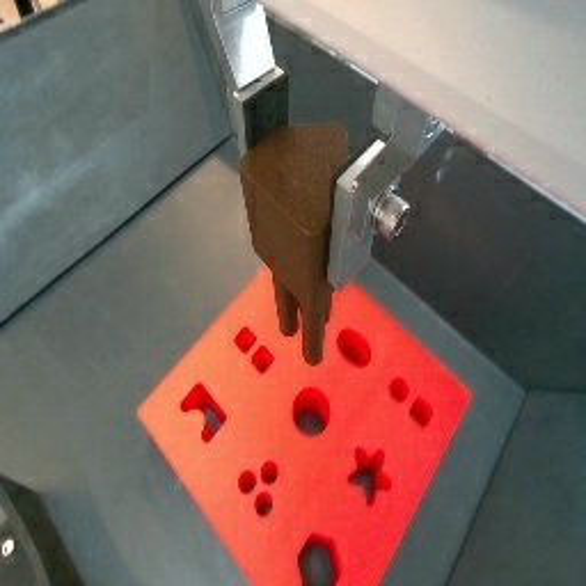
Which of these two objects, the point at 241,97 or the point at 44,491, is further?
the point at 44,491

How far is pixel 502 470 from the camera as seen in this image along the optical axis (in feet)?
1.17

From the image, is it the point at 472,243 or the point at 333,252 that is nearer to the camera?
the point at 333,252

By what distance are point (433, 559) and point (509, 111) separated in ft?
1.16

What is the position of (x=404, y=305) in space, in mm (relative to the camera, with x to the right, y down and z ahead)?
(147, 12, 447)

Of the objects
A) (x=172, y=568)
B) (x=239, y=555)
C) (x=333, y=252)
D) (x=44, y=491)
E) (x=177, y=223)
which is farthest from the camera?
(x=177, y=223)

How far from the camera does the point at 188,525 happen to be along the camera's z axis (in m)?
0.34

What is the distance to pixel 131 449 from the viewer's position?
370mm

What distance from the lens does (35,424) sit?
38.0 centimetres

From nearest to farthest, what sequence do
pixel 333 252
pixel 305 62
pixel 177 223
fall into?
pixel 333 252 → pixel 305 62 → pixel 177 223

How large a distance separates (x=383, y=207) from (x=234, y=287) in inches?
14.12

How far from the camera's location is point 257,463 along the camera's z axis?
31.7 centimetres

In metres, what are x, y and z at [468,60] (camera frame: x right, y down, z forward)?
(0.033, -0.032, 0.065)

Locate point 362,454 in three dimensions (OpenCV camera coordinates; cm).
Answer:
(7.0, 11.2, 32.8)

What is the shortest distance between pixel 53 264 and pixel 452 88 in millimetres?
504

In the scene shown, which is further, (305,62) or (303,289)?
(305,62)

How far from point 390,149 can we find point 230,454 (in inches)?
10.56

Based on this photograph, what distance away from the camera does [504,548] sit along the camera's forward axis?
309mm

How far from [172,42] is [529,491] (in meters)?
0.60

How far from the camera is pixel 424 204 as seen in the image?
0.39 metres

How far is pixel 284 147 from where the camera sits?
0.14 m

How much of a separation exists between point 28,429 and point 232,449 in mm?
232

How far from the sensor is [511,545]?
307mm
